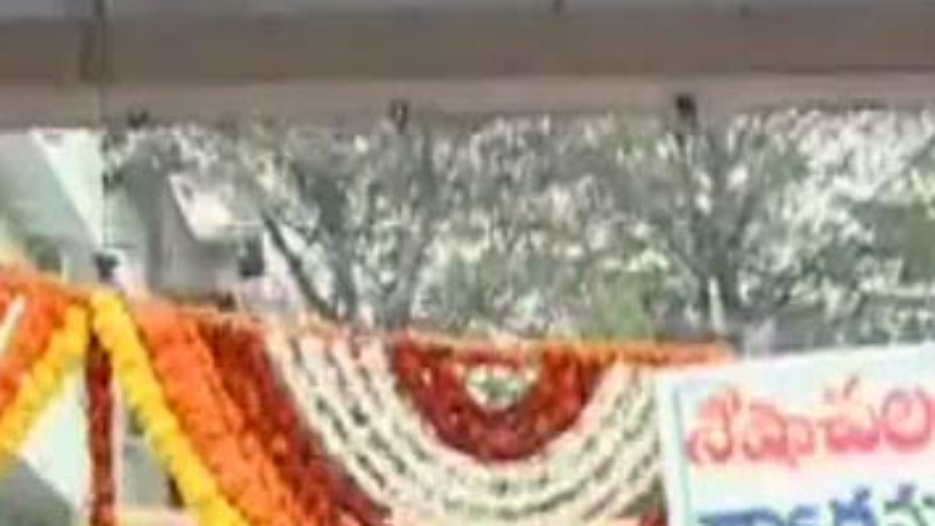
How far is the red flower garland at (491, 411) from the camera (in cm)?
607.8
